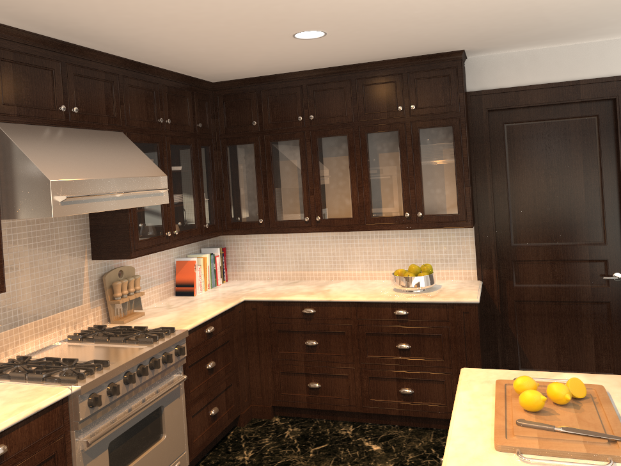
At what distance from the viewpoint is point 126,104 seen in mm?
3473

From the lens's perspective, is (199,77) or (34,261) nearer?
(34,261)

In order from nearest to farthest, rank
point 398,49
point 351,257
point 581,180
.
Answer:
point 398,49, point 581,180, point 351,257

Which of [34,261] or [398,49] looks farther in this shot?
[398,49]

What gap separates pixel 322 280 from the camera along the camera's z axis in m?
4.73

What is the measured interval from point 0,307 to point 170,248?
119cm

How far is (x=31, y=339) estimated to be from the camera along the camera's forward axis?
125 inches

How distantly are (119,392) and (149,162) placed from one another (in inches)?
51.6

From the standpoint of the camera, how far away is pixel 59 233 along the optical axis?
11.0ft

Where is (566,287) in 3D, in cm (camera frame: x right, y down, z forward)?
(189, 40, 422)

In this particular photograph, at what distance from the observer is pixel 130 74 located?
11.5 ft

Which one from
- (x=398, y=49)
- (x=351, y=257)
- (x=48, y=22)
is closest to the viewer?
(x=48, y=22)

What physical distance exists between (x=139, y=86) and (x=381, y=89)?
5.65ft

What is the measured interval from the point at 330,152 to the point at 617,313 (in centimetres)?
237

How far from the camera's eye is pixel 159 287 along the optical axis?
4322mm

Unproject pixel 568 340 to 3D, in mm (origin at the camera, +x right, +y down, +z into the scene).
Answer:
(1908, 785, 4274)

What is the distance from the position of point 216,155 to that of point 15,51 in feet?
6.68

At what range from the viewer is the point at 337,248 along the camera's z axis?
15.3 ft

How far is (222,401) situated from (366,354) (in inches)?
41.1

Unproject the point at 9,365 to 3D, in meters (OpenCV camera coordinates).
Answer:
(-1.51, 0.66, 2.90)

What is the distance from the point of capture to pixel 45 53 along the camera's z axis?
2.85m

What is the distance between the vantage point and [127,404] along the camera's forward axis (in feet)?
9.75

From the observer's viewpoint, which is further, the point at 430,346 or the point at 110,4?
the point at 430,346
